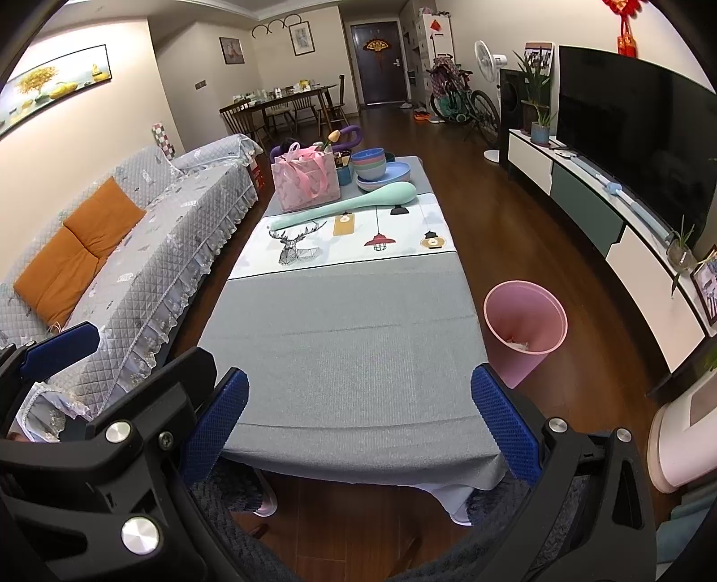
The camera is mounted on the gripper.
Operator: Give the pixel coordinates of a pink waste bin. It may not be in the frame, in which case answer "NOT_FOUND".
Robot: x=524, y=318
Operator: What is the distance between the camera and the spot at x=364, y=106?
Robot: Approximately 4.919 metres
Operator: What's the distance from my viewpoint to the spot at x=232, y=341?
Robot: Approximately 0.538 metres
